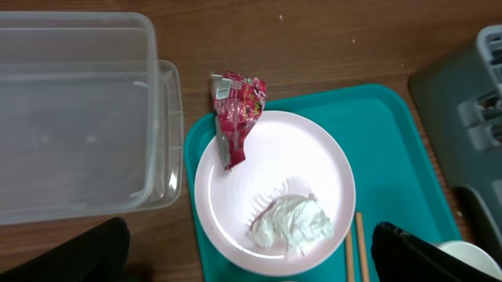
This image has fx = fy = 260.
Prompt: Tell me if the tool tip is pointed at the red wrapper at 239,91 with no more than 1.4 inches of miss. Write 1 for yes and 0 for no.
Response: 1

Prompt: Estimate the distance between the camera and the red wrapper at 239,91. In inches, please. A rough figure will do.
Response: 12

